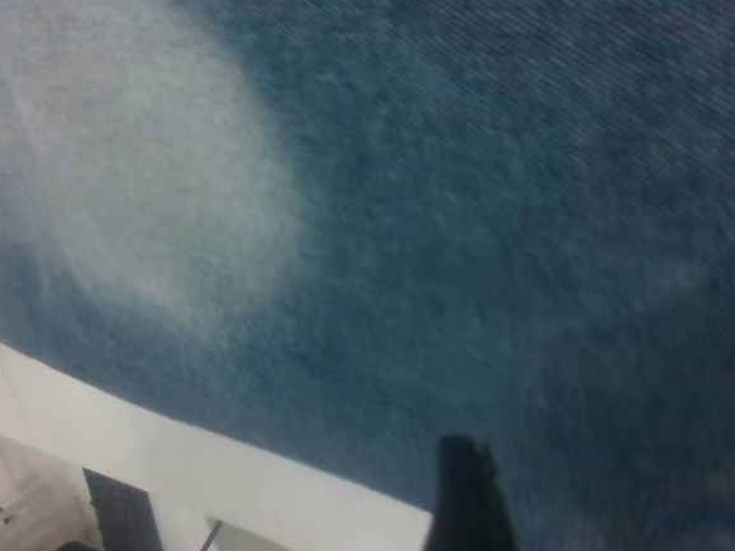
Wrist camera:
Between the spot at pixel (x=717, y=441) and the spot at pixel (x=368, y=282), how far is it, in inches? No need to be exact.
3 in
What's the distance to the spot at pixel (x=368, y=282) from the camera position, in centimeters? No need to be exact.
16 cm
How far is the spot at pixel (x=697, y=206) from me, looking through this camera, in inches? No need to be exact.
4 in
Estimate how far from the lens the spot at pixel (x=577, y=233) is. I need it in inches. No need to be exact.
5 in
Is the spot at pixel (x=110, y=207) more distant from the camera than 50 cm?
No
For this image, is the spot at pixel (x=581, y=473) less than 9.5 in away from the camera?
Yes
